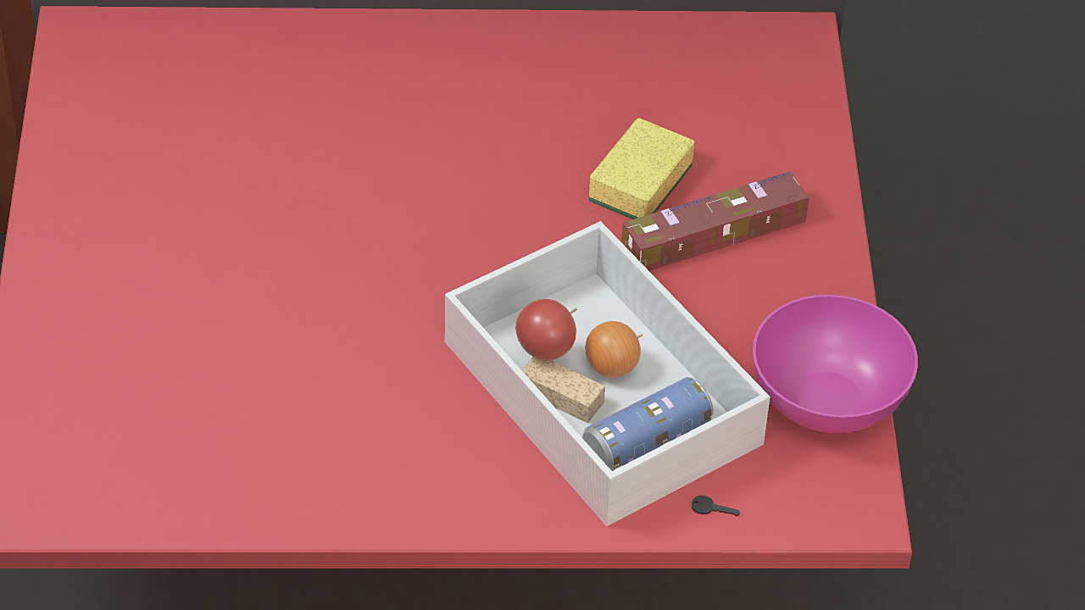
**Question:** Tell me the width of the box near <716, 221> in the real world. Use m. Digits only.
**Answer:** 0.06

**Question:** What's the end-to-end length of the box near <716, 221>, in m? Digits only.
**Answer:** 0.21

**Question:** How far from the key near <709, 507> is the box near <716, 221>, in m? Digits only.
**Answer:** 0.38

**Question:** Would the can near <649, 423> make it through a 0.076 metres-wide passage?
**Answer:** yes

